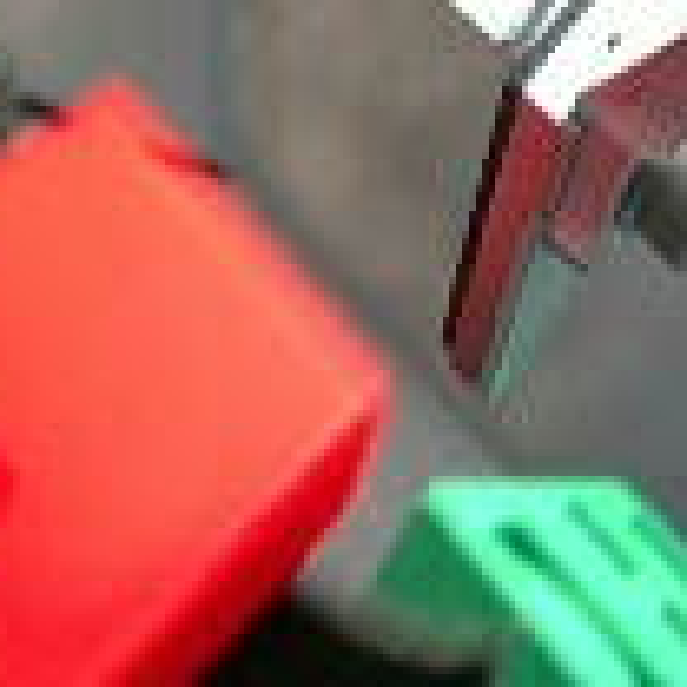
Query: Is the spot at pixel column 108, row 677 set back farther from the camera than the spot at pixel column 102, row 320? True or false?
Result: false
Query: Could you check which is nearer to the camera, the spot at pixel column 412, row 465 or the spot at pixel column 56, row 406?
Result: the spot at pixel column 56, row 406
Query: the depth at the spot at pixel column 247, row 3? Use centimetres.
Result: 65.1 cm
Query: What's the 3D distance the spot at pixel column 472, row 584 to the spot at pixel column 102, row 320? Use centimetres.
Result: 14.8 cm
